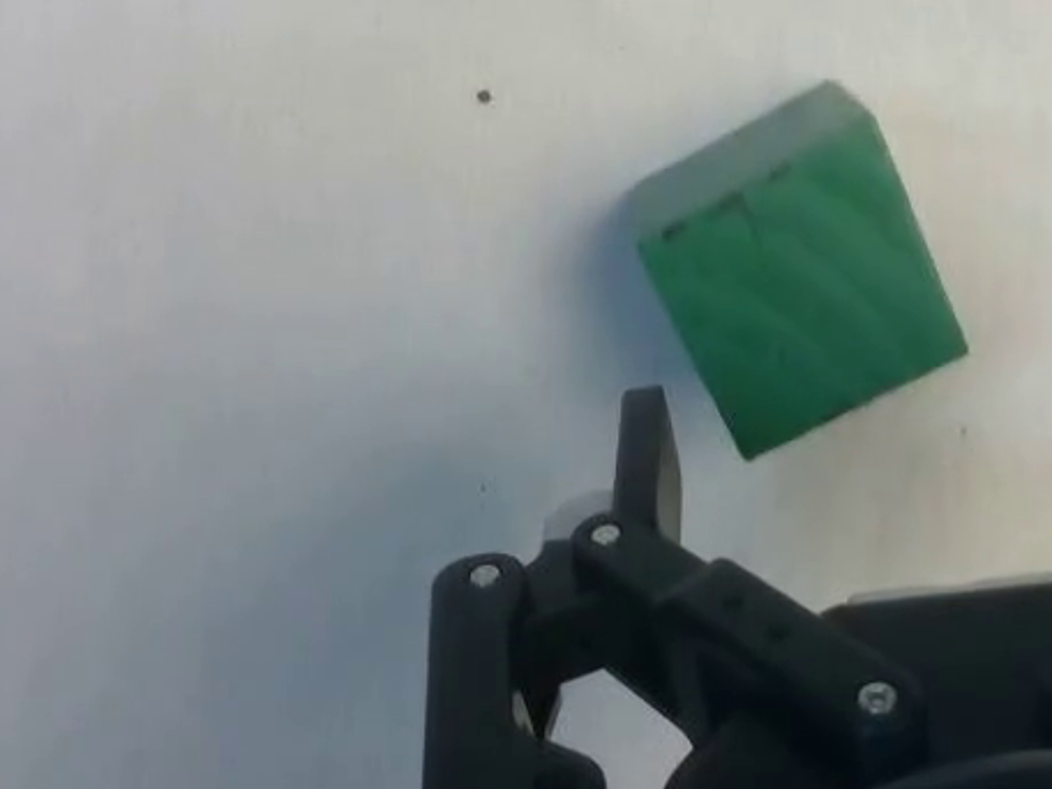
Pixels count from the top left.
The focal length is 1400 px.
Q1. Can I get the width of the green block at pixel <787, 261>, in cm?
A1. 4.8 centimetres

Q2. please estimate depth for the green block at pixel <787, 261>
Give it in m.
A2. 0.261 metres

